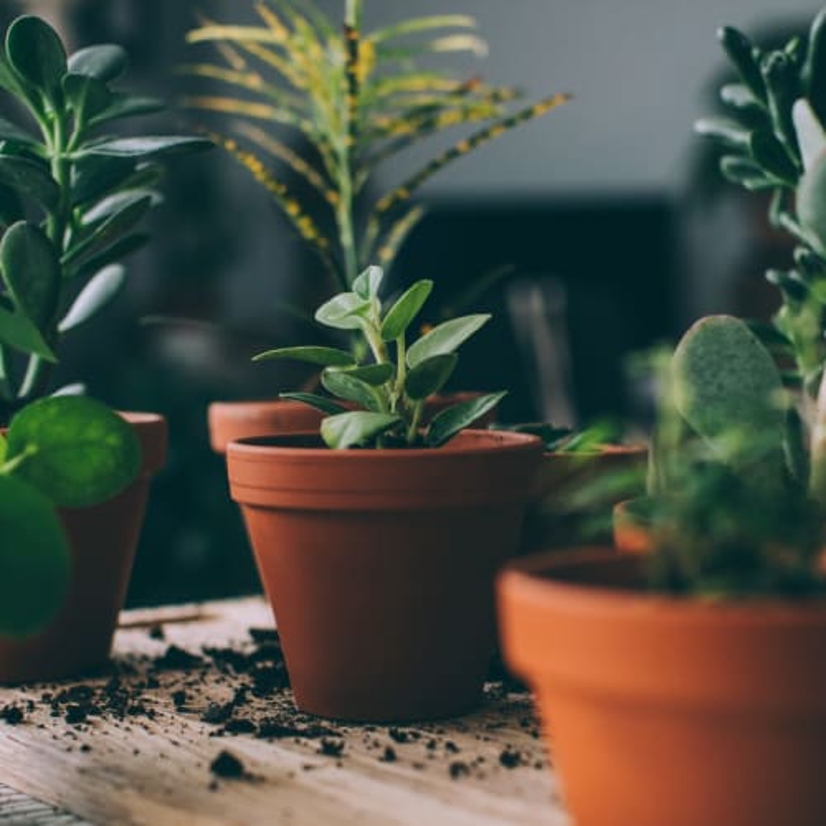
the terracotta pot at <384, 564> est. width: 89 millimetres.
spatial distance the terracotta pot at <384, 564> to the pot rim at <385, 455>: 39 millimetres.
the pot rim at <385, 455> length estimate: 106 millimetres.
